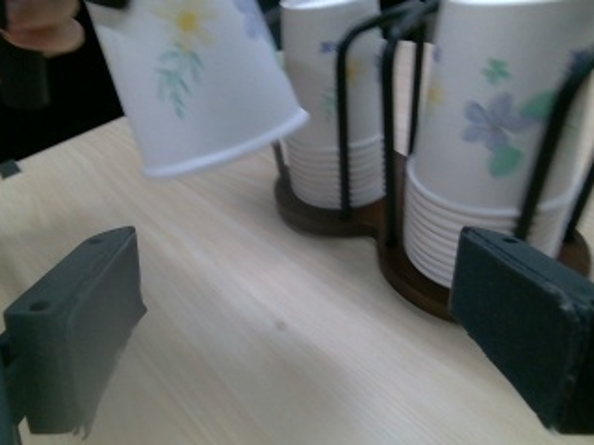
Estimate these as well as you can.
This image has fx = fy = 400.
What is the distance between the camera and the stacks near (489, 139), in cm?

Roughly 16.3cm.

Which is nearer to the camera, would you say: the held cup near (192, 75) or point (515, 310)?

Point (515, 310), I think.

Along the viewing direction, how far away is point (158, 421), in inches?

The depth is 7.3in.

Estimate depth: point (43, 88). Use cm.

It's roughly 21.3cm from the lens.

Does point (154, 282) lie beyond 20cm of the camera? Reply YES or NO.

YES.

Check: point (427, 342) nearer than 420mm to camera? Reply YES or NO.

YES.

